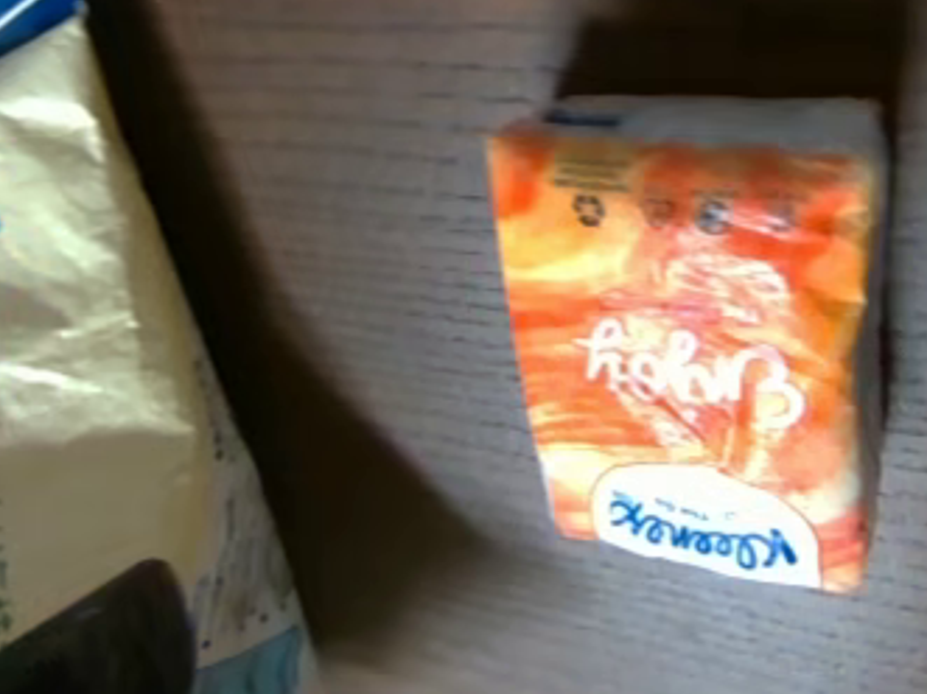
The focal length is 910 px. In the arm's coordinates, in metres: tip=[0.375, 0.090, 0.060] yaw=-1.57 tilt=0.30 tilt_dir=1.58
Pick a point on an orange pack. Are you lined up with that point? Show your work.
Orange pack: at (690, 337)
Where the gripper would land: (677, 406)
Offset right in the image ≈ 0.001 m
Offset up in the image ≈ 0.012 m
Image right, in the arm's axes = (cos(yaw), sin(yaw)) = (cos(-1.57), sin(-1.57)) = (0.001, -1.000)
Image up, in the arm's axes = (-sin(yaw), cos(yaw)) = (1.000, 0.001)
Move = offset right × image right + offset up × image up = 0.001 × (0.001, -1.000) + 0.012 × (1.000, 0.001) = (0.012, -0.001) m
New position = tip + move = (0.375, 0.090) + (0.012, -0.001) = (0.387, 0.089) m
Distance to move = √(0.012² + (-0.001)²) = 0.012 m
Lined up (within 0.02 m)? 0.012 < 0.02, so yes
